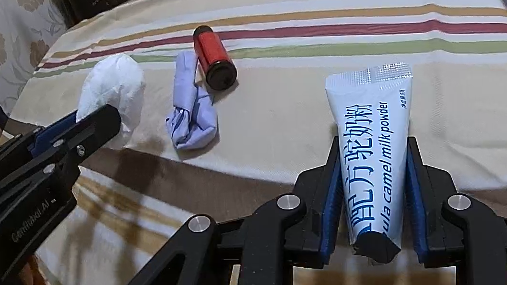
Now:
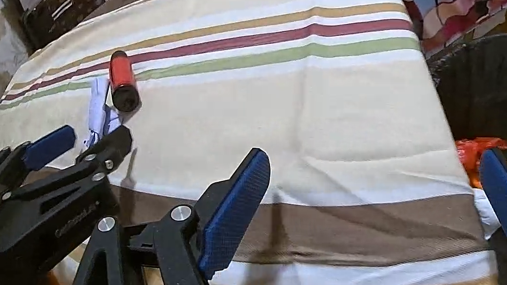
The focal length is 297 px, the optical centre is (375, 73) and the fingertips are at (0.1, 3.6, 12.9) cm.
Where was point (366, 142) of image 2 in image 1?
[502, 132]
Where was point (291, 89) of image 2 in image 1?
[424, 79]
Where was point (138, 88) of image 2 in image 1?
[235, 66]
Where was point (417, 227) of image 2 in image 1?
out of view
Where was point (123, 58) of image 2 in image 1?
[210, 33]
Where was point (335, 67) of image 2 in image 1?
[462, 63]
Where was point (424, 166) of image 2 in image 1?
out of view
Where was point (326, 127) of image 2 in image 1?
[466, 117]
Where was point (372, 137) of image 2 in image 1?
[506, 128]
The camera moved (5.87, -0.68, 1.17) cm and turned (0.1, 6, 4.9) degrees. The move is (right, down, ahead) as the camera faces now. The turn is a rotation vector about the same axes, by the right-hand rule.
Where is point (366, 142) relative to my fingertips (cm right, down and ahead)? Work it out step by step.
In image 1: (502, 132)
Lens distortion: too large to triangulate
Estimated depth ≈ 13.9 cm
Right of the camera = (x - centre x) × depth / focal length = (366 - 375) × 13.9 / 297 = -0.4 cm
Down from the camera = (y - centre y) × depth / focal length = (142 - 73) × 13.9 / 297 = 3.2 cm
Offset = (right, down, depth) - fingertips = (-0.4, 3.2, 13.9) - (0.1, 3.6, 12.9) = (-0.5, -0.4, 1.0) cm
If I closed now, would that point be between the fingertips? maybe
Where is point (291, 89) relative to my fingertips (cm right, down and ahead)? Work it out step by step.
In image 1: (424, 79)
Lens distortion: small
Corrected for the turn = (424, 79) rotated by (-0.1, -6, -4.9) degrees = (393, 77)
Disparity in x = 393 - 291 = 102 px
Pixels from centre = 393 - 375 = 18 px
Depth = (focal length × move right - pixels from centre × move ahead) / disparity = (297 × 5.87 - 18 × 1.17) / 102 = (1743.39 - 21.06) / 102 = 1722.33 / 102 = 16.9 cm
Right of the camera ≈ -5.0 cm
Down from the camera ≈ 0.9 cm
Offset = (right, down, depth) - fingertips = (-5.0, 0.9, 16.9) - (0.1, 3.6, 12.9) = (-5.1, -2.7, 4.0) cm
If I closed now, would that point be between the fingertips? no
